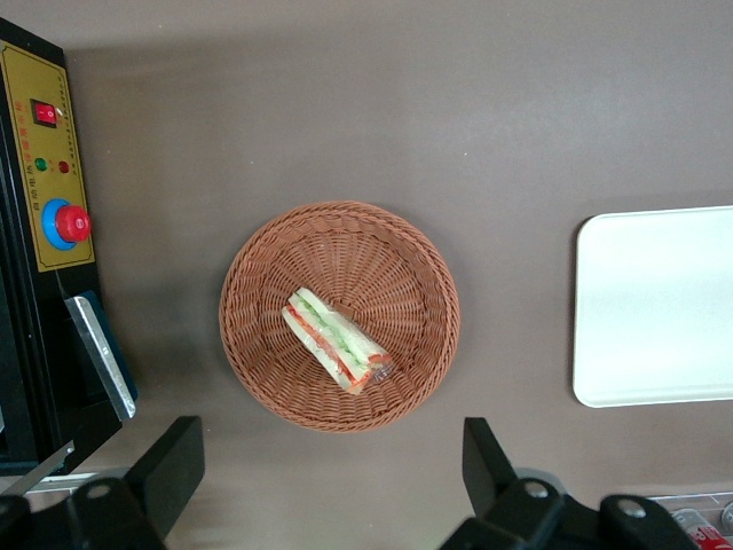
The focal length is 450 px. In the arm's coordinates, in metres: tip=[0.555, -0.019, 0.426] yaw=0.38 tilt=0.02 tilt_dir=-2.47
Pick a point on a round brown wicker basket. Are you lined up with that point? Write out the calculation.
Round brown wicker basket: at (345, 229)
Spot straight below the gripper: (365, 266)
Gap right in the image ≈ -0.025 m
Gap up in the image ≈ 0.046 m
Image right, in the arm's axes = (cos(yaw), sin(yaw)) = (cos(0.38), sin(0.38)) = (0.929, 0.371)
Image up, in the arm's axes = (-sin(yaw), cos(yaw)) = (-0.371, 0.929)
Move = gap right * image right + gap up * image up = -0.025 * (0.929, 0.371) + 0.046 * (-0.371, 0.929) = (-0.040, 0.033) m
Target = tip + move = (0.555, -0.019) + (-0.040, 0.033) = (0.515, 0.014) m
Length of the move = sqrt((-0.040)^2 + 0.033^2) = 0.052 m
Lined up (within 0.02 m)? 0.052 >= 0.02, so no
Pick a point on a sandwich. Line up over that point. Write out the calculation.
Sandwich: at (335, 339)
Spot straight below the gripper: (365, 266)
Gap right in the image ≈ -0.034 m
Gap up in the image ≈ -0.074 m
Image right, in the arm's axes = (cos(yaw), sin(yaw)) = (cos(0.38), sin(0.38)) = (0.929, 0.371)
Image up, in the arm's axes = (-sin(yaw), cos(yaw)) = (-0.371, 0.929)
Move = gap right * image right + gap up * image up = -0.034 * (0.929, 0.371) + (-0.074) * (-0.371, 0.929) = (-0.004, -0.081) m
Target = tip + move = (0.555, -0.019) + (-0.004, -0.081) = (0.551, -0.100) m
Length of the move = sqrt((-0.004)^2 + (-0.081)^2) = 0.081 m
Lined up before the move (within 0.02 m)? 0.081 >= 0.02, so no
